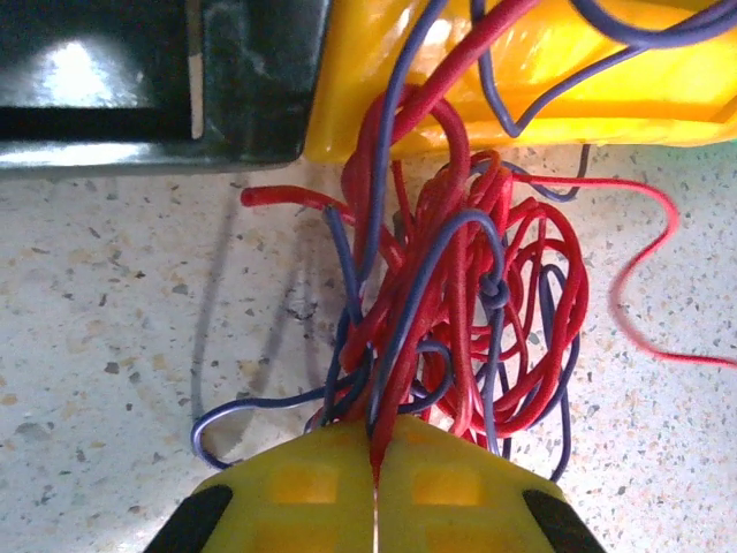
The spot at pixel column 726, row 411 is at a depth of 18 cm.
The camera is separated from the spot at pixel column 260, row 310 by 10 cm.
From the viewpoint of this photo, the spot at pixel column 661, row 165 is 15 cm away.
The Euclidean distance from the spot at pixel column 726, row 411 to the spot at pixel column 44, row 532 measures 23 cm.
